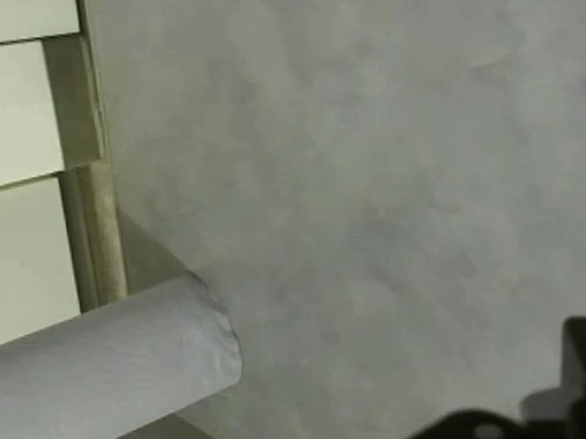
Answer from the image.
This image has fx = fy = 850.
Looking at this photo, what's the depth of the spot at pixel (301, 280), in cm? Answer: 57.3
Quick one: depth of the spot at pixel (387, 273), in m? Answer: 0.507
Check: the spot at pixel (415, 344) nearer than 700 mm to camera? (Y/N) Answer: Y
